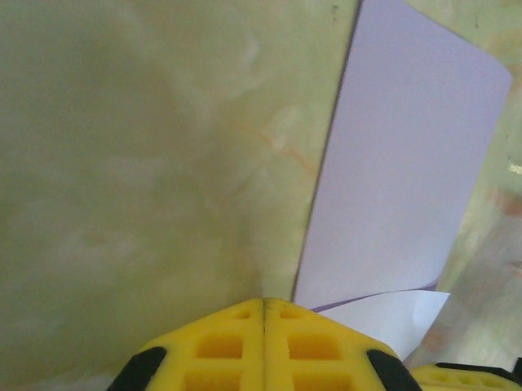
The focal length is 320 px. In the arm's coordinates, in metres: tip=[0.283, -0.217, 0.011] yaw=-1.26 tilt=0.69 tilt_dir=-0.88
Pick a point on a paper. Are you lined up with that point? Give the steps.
Paper: pixel (422, 95)
Where the gripper would land if lowered straight down: (264, 295)
Offset right in the picture ≈ 0.068 m
Offset up in the picture ≈ 0.058 m
Picture right, in the arm's axes = (cos(yaw), sin(yaw)) = (cos(-1.26), sin(-1.26)) = (0.306, -0.952)
Picture up, in the arm's axes = (-sin(yaw), cos(yaw)) = (0.952, 0.306)
Move = offset right × picture right + offset up × picture up = 0.068 × (0.306, -0.952) + 0.058 × (0.952, 0.306) = (0.076, -0.047) m
Goal = tip + move = (0.283, -0.217) + (0.076, -0.047) = (0.359, -0.264) m
Length of the move = √(0.076² + (-0.047)²) = 0.089 m
Lined up (within 0.02 m)? 0.089 ≥ 0.02, so no
